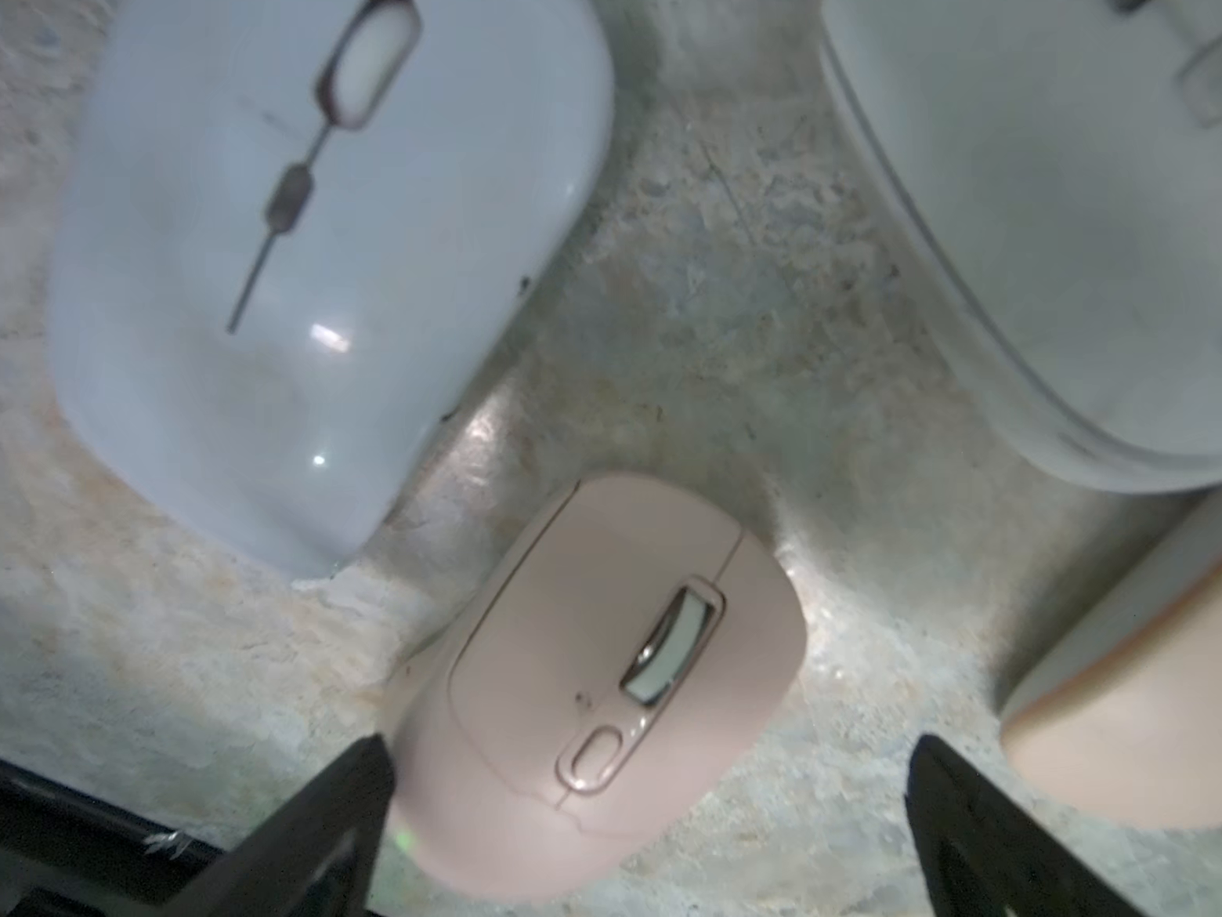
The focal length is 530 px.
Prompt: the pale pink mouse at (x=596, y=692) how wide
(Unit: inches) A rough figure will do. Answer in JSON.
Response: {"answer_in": 2}

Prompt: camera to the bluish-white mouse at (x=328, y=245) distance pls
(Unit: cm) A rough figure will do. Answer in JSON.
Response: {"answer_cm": 7}

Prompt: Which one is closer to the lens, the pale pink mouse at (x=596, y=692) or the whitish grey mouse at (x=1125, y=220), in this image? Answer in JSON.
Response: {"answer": "whitish grey mouse"}

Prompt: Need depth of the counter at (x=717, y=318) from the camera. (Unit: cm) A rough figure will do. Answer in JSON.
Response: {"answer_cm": 9}

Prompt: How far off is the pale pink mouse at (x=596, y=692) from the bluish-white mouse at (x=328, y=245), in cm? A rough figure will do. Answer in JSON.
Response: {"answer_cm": 7}

